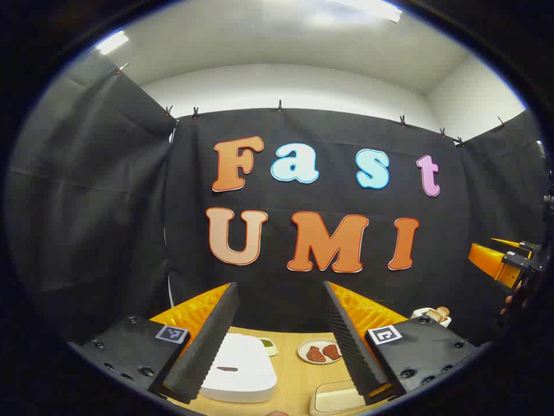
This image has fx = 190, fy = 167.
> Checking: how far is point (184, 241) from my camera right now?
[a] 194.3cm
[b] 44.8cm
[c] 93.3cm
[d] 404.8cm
c
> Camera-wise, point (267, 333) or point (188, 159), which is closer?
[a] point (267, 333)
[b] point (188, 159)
a
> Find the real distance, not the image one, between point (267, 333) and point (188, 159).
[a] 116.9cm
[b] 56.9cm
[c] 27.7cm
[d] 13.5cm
a
